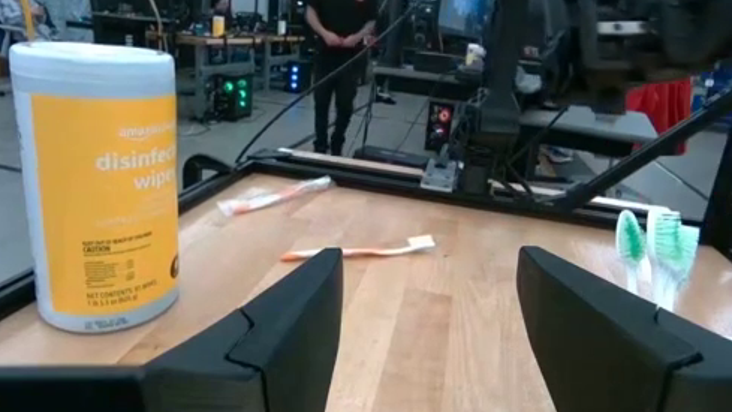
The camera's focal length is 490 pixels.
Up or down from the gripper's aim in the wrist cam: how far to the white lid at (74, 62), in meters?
Up: 0.020 m.
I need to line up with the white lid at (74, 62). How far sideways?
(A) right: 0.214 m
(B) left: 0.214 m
B
